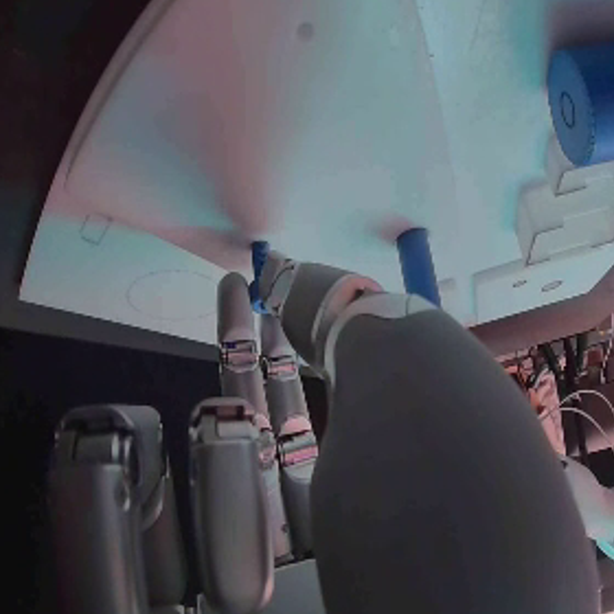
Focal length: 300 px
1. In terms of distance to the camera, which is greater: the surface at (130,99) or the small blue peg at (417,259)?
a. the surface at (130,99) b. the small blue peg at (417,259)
b
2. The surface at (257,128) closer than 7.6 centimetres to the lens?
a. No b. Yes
a
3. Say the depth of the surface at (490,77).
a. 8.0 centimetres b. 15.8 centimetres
a
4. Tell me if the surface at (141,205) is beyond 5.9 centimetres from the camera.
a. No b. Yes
b
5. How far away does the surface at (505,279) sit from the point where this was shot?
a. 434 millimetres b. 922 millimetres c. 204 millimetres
c
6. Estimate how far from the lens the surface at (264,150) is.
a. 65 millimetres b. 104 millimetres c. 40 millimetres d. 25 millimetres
b
